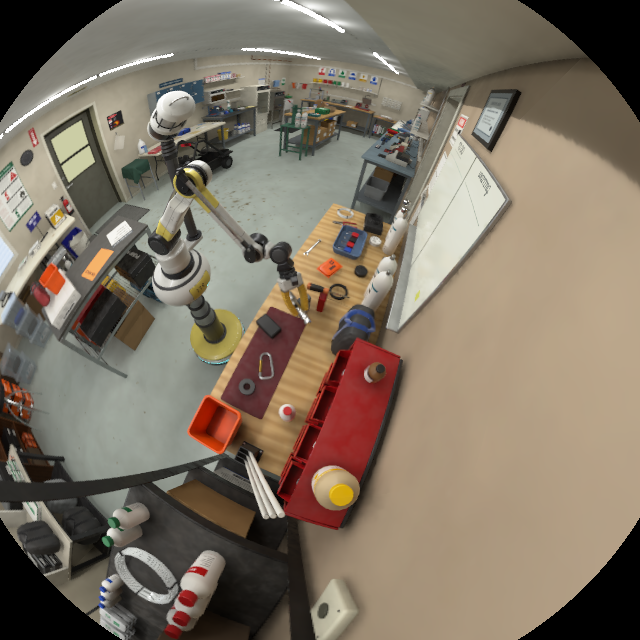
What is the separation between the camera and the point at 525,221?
239 mm

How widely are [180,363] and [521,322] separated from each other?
219.4 centimetres

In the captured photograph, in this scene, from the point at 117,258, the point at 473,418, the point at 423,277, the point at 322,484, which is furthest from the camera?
the point at 117,258

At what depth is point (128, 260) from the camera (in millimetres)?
1403

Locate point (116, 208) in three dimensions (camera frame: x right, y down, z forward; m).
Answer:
(-3.866, -2.118, 2.688)

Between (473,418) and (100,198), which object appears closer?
(473,418)

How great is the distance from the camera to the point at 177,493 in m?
0.60

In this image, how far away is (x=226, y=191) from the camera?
3.00 meters

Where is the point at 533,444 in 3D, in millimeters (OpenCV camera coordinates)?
(209, 122, 127)

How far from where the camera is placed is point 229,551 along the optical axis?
1.247 feet

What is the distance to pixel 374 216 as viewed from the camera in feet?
4.81

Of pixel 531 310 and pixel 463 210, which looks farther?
pixel 463 210

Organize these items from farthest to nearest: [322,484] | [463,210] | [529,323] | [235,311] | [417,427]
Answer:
[235,311], [463,210], [417,427], [322,484], [529,323]

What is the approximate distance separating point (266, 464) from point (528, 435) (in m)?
0.88

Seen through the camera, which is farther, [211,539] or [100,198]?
[100,198]

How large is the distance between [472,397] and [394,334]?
1.960ft

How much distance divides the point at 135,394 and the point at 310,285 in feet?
6.34

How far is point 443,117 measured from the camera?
4.442 feet

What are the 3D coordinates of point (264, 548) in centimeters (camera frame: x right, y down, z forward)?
(-17.3, 71.0, 43.2)

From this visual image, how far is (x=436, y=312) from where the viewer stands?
1.747ft

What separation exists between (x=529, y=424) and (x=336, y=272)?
117.0 centimetres

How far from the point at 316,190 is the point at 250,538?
4.07 m

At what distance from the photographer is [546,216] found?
0.19 metres
